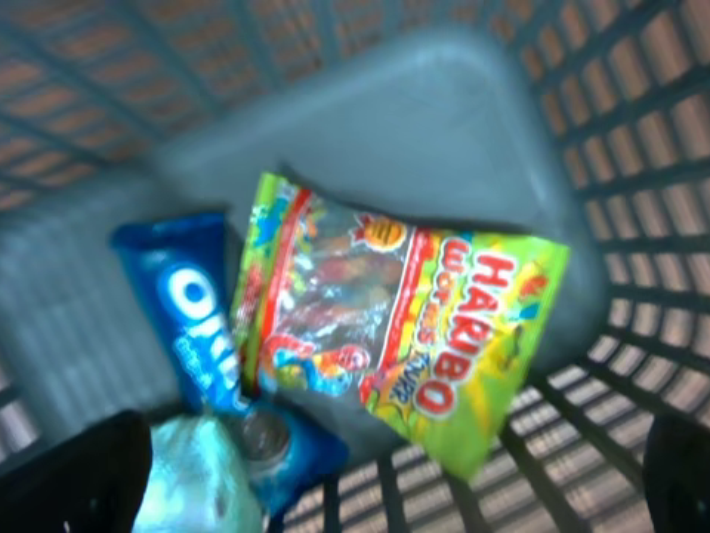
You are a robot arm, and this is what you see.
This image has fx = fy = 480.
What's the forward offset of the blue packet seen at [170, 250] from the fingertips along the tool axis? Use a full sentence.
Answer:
Along the gripper's pointing direction, the blue packet seen at [170, 250] lies ahead of the fingertips by 17.2 centimeters.
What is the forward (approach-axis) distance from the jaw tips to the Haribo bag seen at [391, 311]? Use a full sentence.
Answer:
For the fingertips to be even with the Haribo bag seen at [391, 311], the arm must advance 17.2 centimeters.
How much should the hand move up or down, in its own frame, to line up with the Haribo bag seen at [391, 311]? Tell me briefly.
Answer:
Shift 7.5 centimeters down.
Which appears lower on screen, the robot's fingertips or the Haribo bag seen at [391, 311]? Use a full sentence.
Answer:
The robot's fingertips are lower in the camera image.
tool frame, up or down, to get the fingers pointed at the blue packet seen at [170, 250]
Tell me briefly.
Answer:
Go down.
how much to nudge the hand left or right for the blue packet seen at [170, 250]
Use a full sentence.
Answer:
Seen from the wrist camera, the blue packet seen at [170, 250] is offset from the fingertips by 12.2 centimeters left.
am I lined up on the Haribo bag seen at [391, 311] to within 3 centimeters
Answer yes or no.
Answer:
No
